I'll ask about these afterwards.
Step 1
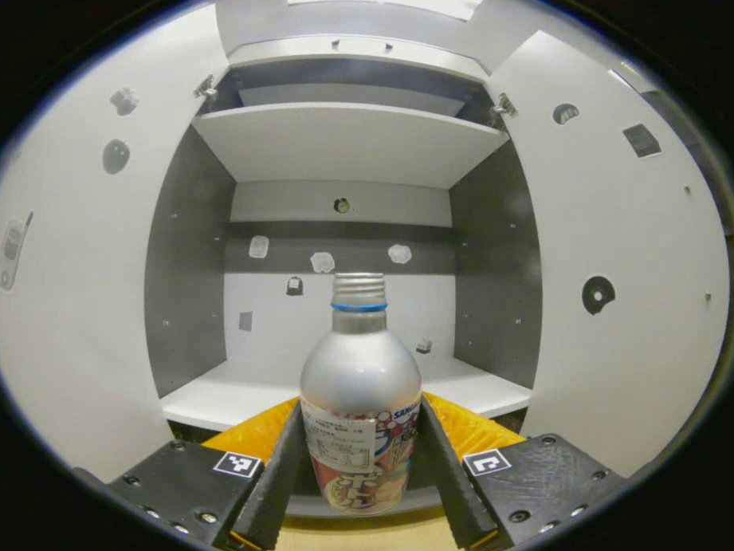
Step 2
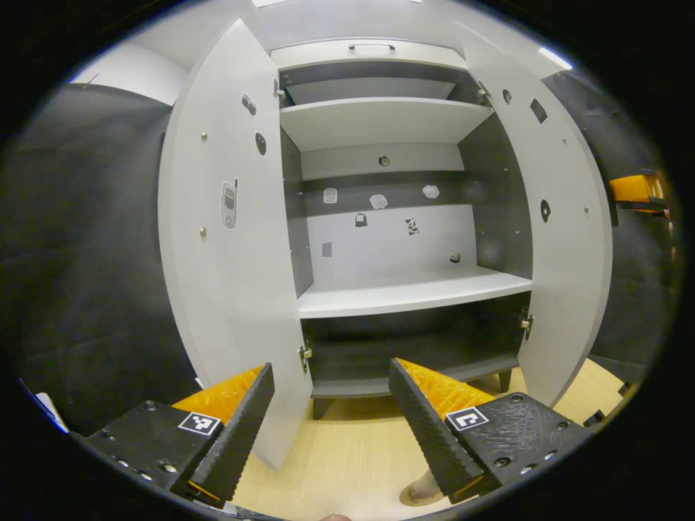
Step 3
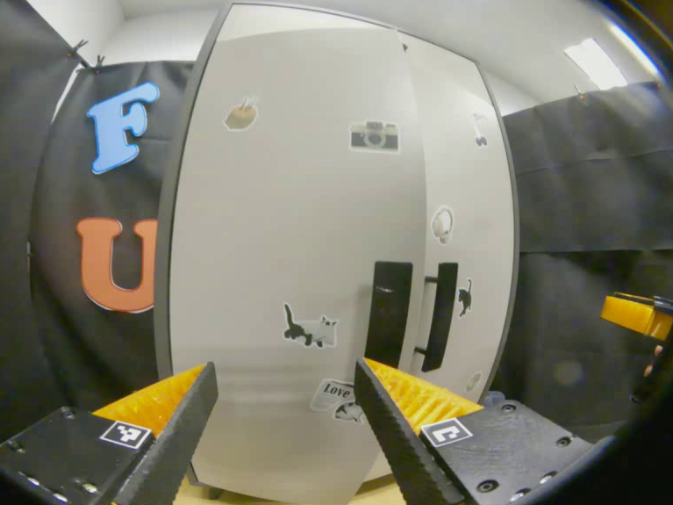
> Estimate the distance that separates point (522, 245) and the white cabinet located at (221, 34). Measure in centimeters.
121.4 cm
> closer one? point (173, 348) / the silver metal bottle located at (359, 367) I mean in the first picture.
the silver metal bottle located at (359, 367)
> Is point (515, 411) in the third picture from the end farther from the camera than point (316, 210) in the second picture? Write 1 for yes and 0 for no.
0
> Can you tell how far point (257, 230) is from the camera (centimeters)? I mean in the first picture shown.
48.1 cm
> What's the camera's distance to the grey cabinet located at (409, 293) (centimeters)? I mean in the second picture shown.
42.5 cm
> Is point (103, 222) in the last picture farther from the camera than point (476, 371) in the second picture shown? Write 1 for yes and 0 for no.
1
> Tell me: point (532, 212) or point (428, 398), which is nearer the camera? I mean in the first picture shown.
point (428, 398)
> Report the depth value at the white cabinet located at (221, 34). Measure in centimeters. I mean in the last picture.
26.9 cm
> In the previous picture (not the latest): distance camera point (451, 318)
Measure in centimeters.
61.7 cm
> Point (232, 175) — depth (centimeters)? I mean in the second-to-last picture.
19.9 cm
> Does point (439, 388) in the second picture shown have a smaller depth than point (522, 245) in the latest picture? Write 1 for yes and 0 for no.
1
